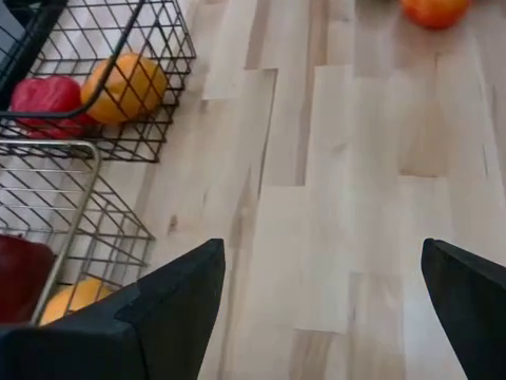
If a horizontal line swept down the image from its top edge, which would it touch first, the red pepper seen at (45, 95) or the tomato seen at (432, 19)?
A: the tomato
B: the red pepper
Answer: A: the tomato
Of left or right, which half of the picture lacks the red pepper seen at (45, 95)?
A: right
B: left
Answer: A: right
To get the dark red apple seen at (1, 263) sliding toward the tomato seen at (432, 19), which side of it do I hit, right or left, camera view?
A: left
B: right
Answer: A: left
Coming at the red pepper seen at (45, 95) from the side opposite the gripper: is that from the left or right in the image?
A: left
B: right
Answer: A: left
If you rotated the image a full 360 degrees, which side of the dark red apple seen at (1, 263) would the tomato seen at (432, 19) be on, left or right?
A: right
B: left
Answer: A: right
